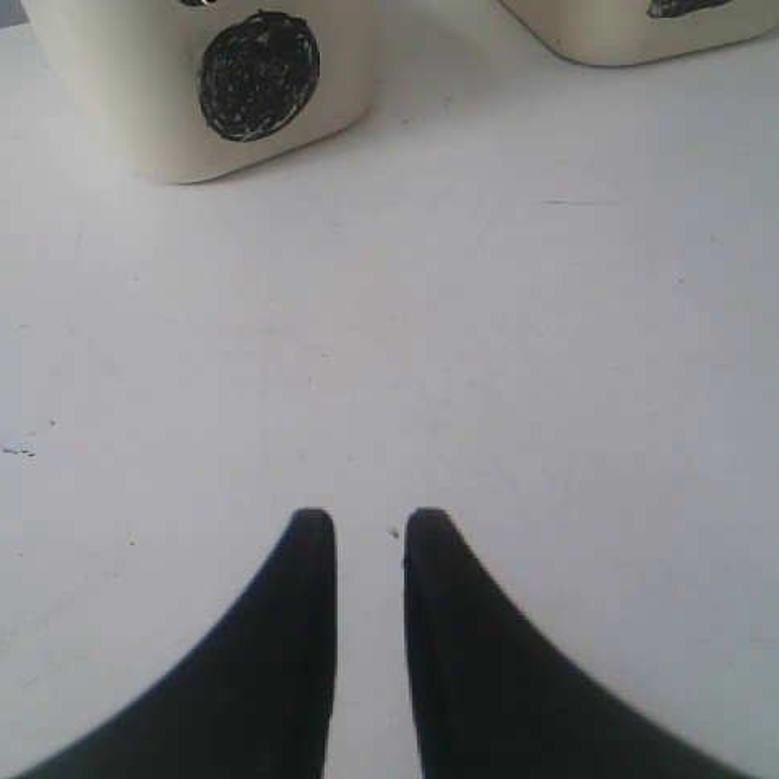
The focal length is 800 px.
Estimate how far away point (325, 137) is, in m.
0.457
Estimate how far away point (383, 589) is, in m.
0.246
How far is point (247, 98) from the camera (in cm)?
39.9
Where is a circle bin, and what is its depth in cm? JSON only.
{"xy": [247, 99], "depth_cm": 40.0}
